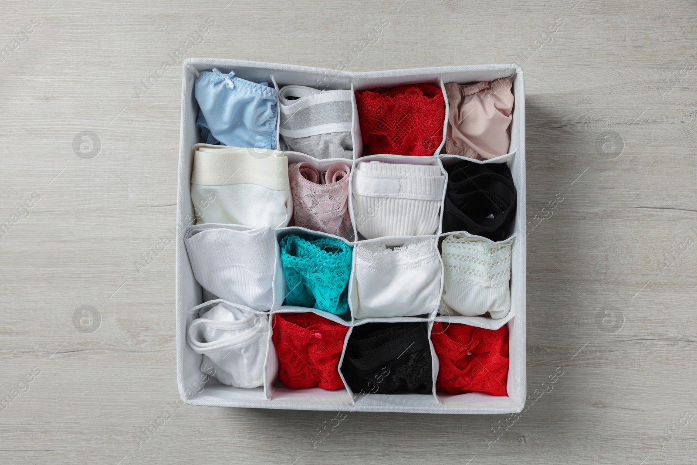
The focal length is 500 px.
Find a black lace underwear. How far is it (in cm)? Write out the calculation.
Pixel: (388, 359)
Edge pixels: (343, 358), (430, 359)
Apparent span = √((430 − 343)² + (359 − 358)²) = 87 px
Physical span ≈ 8.2 cm
Depth = focal length × physical span ÷ apparent span = 500 × 8.2 ÷ 87 = 47.1 cm
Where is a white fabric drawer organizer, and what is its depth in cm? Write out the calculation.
Pixel: (368, 245)
Edge pixels: (218, 404), (510, 67)
Apparent span = √((510 − 218)² + (404 − 67)²) = 446 px
Physical span ≈ 41.7 cm
Depth = focal length × physical span ÷ apparent span = 500 × 41.7 ÷ 446 = 46.7 cm
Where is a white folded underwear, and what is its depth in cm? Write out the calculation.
Pixel: (240, 186)
Edge pixels: (191, 174), (291, 198)
Apparent span = √((291 − 191)² + (198 − 174)²) = 103 px
Physical span ≈ 9.4 cm
Depth = focal length × physical span ÷ apparent span = 500 × 9.4 ÷ 103 = 45.6 cm
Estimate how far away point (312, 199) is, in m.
0.464
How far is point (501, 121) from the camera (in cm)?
47.5
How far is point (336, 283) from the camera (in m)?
0.458
